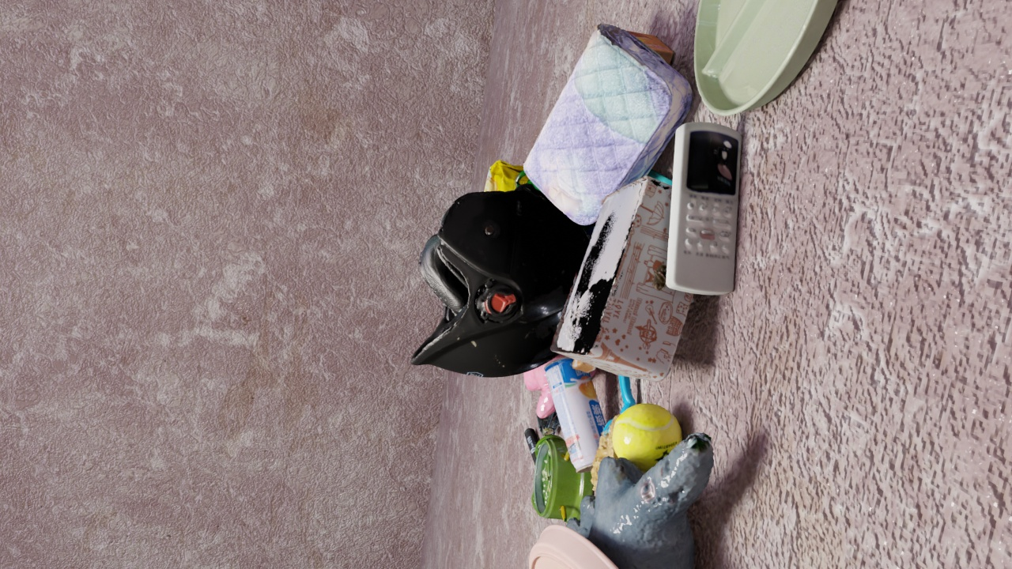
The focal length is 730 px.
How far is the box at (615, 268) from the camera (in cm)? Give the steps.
Opposite edges: (668, 187), (603, 371)
True span: about 20.4 cm
Apparent span = sqrt((668 - 603)^2 + (371 - 187)^2) = 195 px
Depth = focal length * true span / apparent span = 730 * 20.4 / 195 = 76.4 cm
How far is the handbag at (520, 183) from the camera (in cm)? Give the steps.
Opposite edges: (515, 176), (591, 232)
True span: about 13.7 cm
Apparent span = sqrt((591 - 515)^2 + (232 - 176)^2) = 94 px
Depth = focal length * true span / apparent span = 730 * 13.7 / 94 = 106.4 cm
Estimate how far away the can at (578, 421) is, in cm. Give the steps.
Opposite edges: (560, 359), (590, 469)
True span: about 13.9 cm
Apparent span = sqrt((590 - 560)^2 + (469 - 359)^2) = 114 px
Depth = focal length * true span / apparent span = 730 * 13.9 / 114 = 89.0 cm
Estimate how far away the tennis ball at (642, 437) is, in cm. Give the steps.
Opposite edges: (615, 456), (668, 410)
True span: about 6.6 cm
Apparent span = sqrt((668 - 615)^2 + (456 - 410)^2) = 70 px
Depth = focal length * true span / apparent span = 730 * 6.6 / 70 = 68.8 cm
